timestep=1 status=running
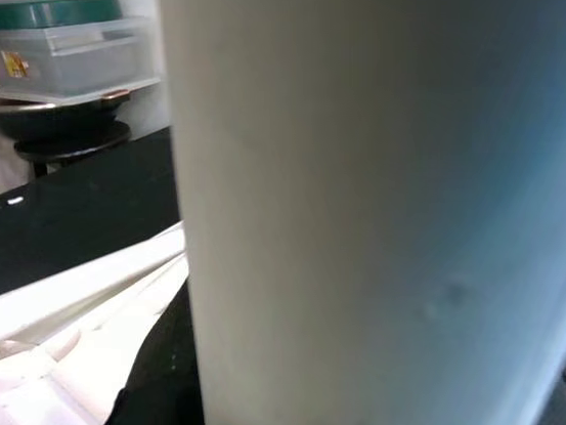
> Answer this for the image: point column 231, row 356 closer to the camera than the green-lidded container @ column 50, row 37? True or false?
true
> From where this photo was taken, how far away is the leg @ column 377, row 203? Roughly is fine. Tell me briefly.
The camera is 2 in from the leg @ column 377, row 203.
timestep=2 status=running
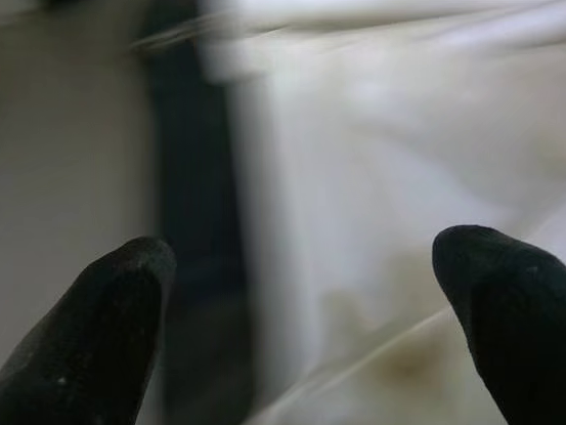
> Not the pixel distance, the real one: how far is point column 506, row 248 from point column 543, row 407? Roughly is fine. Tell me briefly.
I get 1 in.
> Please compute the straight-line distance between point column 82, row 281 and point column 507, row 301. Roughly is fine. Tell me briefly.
Looks like 3 in.
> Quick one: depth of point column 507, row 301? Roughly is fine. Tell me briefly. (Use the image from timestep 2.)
It's 3 in away.
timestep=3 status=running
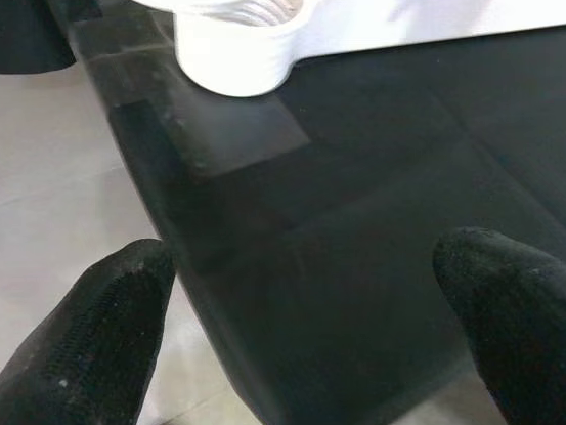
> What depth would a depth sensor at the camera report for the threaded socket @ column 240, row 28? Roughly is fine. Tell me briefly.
The depth is 9 in.
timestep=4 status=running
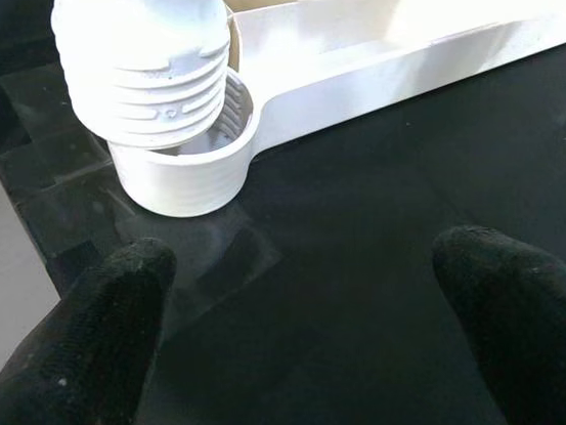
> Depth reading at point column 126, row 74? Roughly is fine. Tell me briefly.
Its depth is about 5 in.
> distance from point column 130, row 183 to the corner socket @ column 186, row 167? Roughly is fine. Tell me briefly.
Around 2 in.
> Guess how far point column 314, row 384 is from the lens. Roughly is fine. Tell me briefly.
It's about 8 in away.
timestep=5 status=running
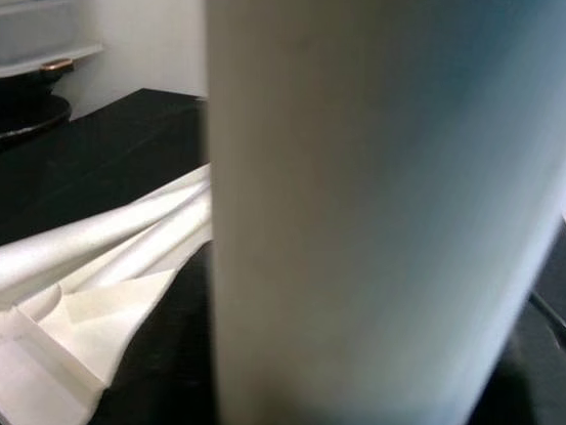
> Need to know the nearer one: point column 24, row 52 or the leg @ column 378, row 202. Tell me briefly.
The leg @ column 378, row 202 sits closer.
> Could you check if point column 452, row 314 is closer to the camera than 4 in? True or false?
true
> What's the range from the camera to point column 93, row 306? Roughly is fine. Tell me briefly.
The camera is 14 in from point column 93, row 306.
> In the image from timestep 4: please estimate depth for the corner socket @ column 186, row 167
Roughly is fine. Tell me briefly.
7 in.
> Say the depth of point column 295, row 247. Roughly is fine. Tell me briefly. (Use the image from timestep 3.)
Roughly 9 in.
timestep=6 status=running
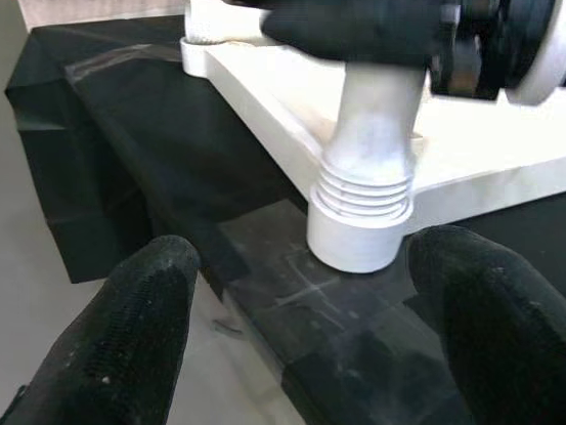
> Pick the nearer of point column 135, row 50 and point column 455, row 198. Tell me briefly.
Point column 455, row 198 is closer.
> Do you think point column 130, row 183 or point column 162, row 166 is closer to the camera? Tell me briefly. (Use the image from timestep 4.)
The closer one is point column 162, row 166.
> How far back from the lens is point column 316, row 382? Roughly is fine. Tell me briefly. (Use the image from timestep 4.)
It's roughly 8 in from the lens.
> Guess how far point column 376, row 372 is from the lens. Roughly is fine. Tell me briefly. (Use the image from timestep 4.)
It's 8 in away.
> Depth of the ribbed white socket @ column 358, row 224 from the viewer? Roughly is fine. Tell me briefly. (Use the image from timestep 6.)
Approximately 9 in.
